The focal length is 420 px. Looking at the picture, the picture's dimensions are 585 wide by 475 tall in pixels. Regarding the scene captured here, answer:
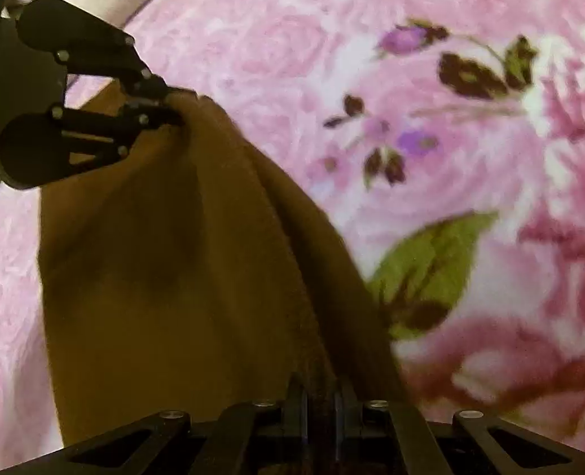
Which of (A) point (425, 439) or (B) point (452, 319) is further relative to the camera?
(B) point (452, 319)

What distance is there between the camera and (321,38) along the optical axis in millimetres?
308

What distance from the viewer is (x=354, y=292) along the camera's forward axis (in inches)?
7.16

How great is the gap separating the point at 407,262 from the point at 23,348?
1.333 feet

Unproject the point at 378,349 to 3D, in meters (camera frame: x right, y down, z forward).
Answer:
(0.034, 0.044, 0.161)

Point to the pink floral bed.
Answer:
(434, 63)

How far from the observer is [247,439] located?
0.253 feet

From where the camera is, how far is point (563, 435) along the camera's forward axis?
5.11 inches

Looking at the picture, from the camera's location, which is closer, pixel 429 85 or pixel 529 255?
pixel 529 255

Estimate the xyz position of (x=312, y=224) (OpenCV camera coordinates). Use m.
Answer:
(0.010, -0.006, 0.209)

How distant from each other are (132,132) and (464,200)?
0.663ft

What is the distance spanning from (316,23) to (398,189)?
19.3 centimetres

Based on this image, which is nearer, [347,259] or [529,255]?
[529,255]

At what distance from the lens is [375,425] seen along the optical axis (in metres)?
0.09

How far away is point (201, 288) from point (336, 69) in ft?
0.56

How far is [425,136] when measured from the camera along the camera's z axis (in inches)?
8.57

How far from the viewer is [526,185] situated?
0.18m

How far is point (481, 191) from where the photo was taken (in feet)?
0.62
